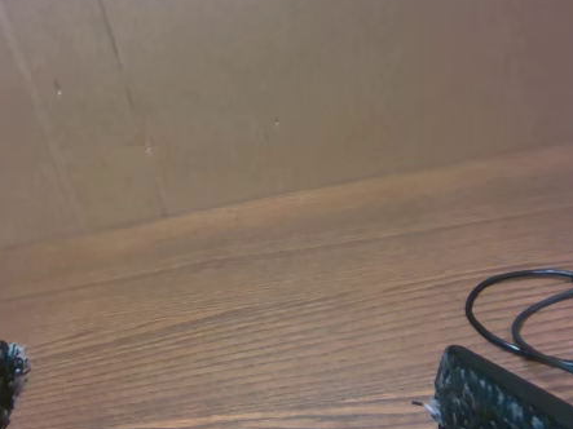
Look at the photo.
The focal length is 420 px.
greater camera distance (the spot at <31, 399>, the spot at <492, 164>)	The spot at <492, 164>
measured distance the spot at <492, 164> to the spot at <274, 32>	34.5 cm
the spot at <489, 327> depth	34.4 cm
